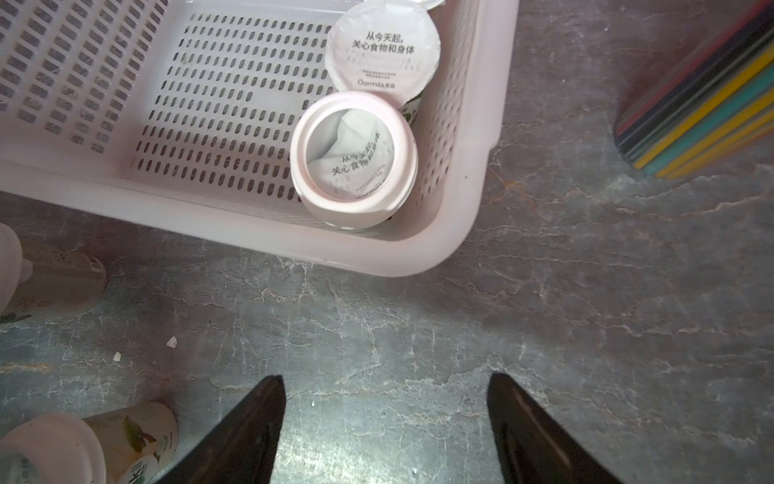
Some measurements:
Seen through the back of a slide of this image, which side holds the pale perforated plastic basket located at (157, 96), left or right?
right
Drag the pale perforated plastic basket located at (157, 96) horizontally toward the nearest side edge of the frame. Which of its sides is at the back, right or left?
right
